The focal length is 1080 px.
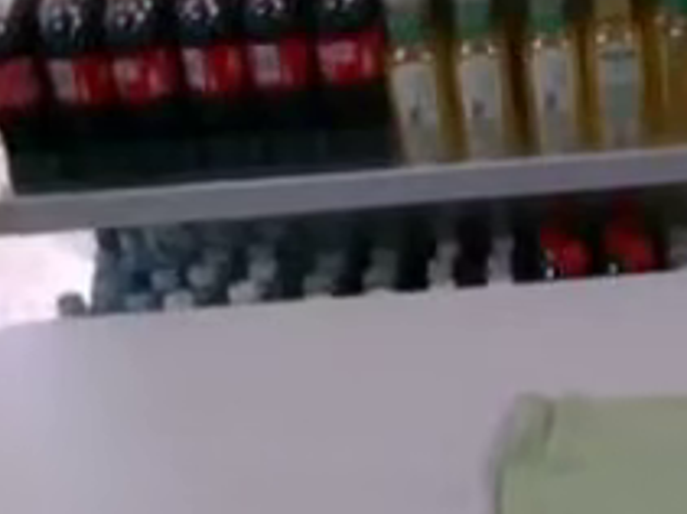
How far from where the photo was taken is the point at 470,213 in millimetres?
1435

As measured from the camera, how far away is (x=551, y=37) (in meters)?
1.13

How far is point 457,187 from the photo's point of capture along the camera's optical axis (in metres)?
1.17

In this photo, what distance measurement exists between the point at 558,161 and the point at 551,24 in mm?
141

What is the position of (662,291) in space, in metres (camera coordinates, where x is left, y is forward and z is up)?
(-0.189, 0.621, -0.019)

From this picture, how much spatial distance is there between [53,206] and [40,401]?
66.6 centimetres

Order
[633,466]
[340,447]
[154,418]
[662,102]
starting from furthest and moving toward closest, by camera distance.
[662,102], [154,418], [340,447], [633,466]

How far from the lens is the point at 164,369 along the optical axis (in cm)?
63.0

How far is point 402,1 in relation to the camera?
1150 millimetres

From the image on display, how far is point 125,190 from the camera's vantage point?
1236mm

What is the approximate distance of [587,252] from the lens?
1.23m

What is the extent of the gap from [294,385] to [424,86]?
0.64 metres

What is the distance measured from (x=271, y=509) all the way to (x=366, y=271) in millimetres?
879

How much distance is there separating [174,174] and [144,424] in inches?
27.58

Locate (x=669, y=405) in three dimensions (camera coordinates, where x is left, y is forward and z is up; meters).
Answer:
(-0.157, 0.502, -0.071)

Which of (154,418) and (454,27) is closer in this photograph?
(154,418)

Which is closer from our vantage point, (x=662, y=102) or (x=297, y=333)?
(x=297, y=333)

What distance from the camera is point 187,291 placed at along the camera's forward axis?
4.281 ft

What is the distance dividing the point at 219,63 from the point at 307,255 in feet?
1.00

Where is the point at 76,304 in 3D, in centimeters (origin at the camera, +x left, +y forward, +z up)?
(30.4, 137.5, -6.0)

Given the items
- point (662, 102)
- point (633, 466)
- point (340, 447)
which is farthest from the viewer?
point (662, 102)

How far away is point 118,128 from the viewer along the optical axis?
1.24 m

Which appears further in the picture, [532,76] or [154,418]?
[532,76]
